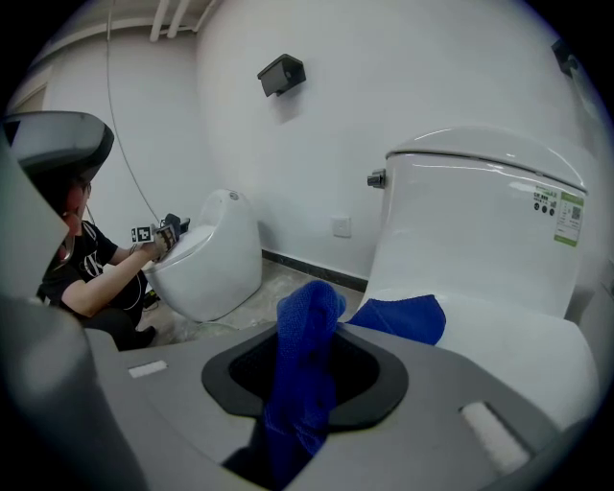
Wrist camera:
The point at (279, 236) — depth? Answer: 96cm
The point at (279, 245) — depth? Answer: 102cm
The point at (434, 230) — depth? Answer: 17cm
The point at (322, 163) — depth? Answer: 55cm
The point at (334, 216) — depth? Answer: 64cm
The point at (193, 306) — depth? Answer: 59cm
